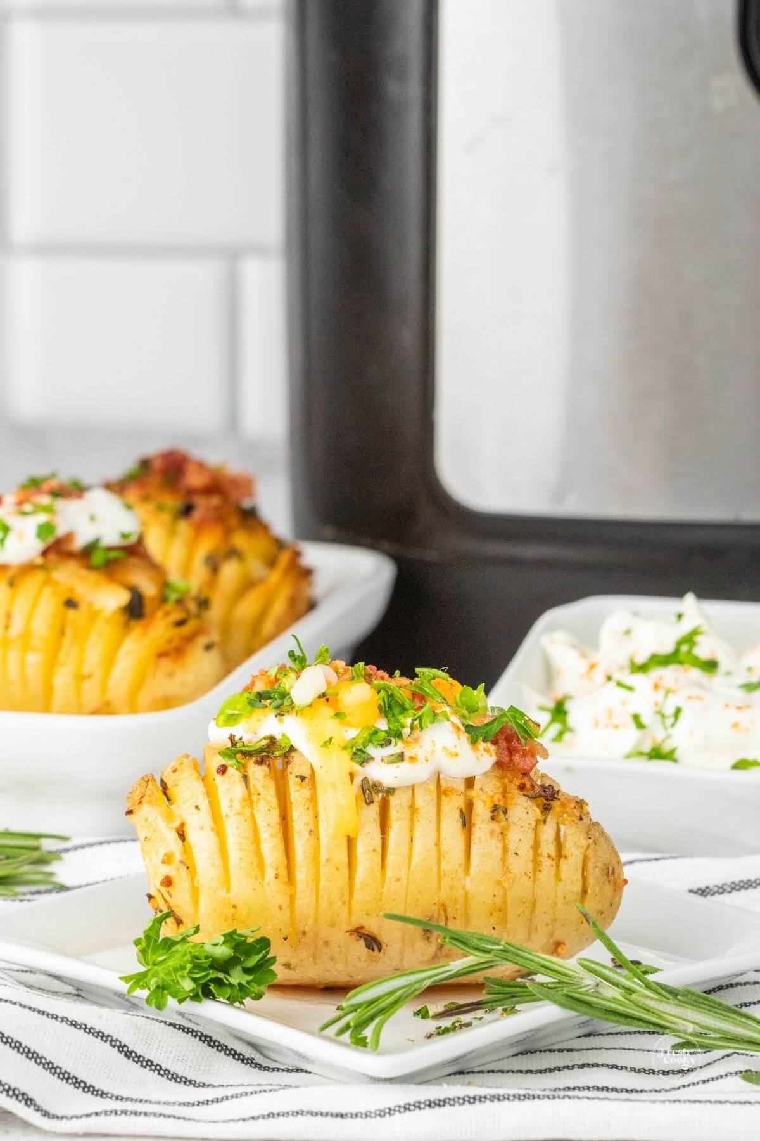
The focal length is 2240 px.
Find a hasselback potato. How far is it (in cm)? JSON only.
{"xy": [370, 828], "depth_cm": 46.6}
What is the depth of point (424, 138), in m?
0.66
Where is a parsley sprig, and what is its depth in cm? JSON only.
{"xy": [201, 965], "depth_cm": 44.5}
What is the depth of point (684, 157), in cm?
63.7
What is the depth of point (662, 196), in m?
0.64
